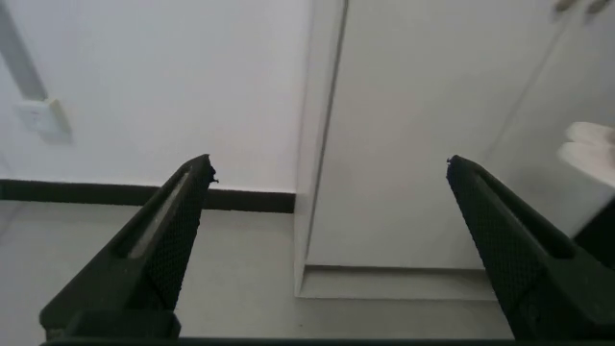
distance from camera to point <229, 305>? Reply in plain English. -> Point <229, 305> appears at a camera distance of 27.4in.
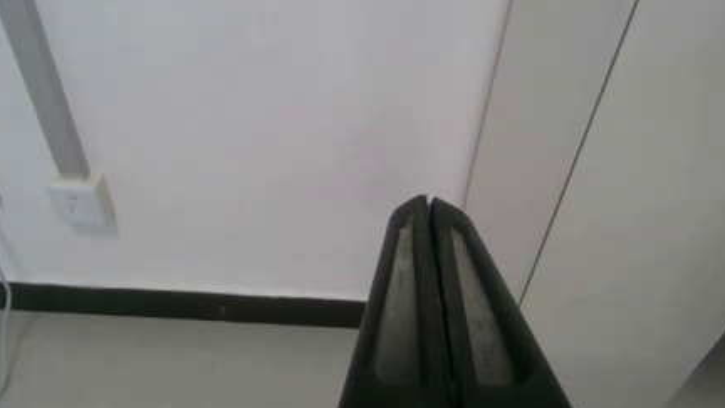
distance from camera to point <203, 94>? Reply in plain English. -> Point <203, 94> appears at a camera distance of 29.6in.
